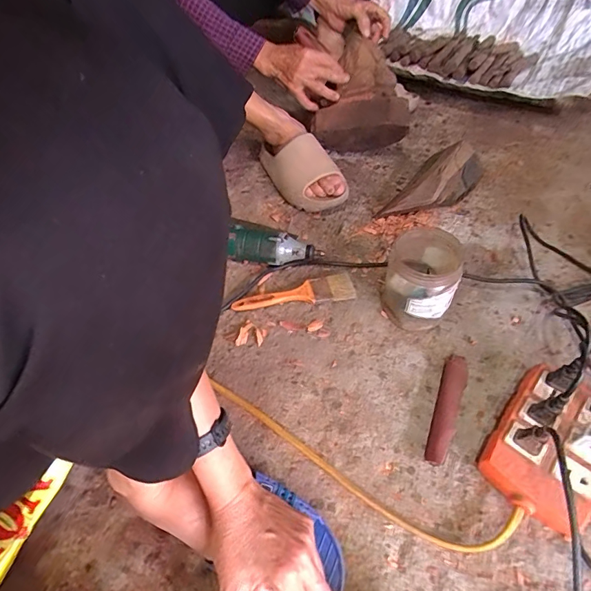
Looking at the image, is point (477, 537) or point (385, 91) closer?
point (477, 537)

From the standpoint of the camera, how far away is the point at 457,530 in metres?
0.439

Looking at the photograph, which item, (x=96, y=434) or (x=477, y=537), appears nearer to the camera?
(x=96, y=434)

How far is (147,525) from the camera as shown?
44.4cm

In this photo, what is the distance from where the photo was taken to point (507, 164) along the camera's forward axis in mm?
869

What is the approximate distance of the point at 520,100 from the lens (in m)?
0.976

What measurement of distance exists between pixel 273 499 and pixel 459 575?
0.661ft

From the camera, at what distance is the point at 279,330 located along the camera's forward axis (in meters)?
0.599

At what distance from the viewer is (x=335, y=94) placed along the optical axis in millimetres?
747

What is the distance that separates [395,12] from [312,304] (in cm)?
94.3

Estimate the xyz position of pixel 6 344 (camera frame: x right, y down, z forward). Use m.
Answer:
(-0.081, 0.014, 0.117)

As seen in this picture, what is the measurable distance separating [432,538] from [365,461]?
10.1cm

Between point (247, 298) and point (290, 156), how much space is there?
0.948 feet

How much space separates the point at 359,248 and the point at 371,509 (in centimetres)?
40.2

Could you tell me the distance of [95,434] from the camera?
0.168 meters

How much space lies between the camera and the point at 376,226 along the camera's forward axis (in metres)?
0.729

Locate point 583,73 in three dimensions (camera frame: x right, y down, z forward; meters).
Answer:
(0.702, -0.541, 1.015)

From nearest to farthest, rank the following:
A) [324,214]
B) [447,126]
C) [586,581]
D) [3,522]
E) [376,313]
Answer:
[3,522], [586,581], [376,313], [324,214], [447,126]

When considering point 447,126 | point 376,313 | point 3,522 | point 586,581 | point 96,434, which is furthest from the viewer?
point 447,126

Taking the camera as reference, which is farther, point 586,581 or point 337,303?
point 337,303

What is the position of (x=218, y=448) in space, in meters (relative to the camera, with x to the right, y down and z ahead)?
(-0.068, 0.133, 0.364)

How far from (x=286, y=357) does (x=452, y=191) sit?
0.427m

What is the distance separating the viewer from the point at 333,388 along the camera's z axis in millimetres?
543
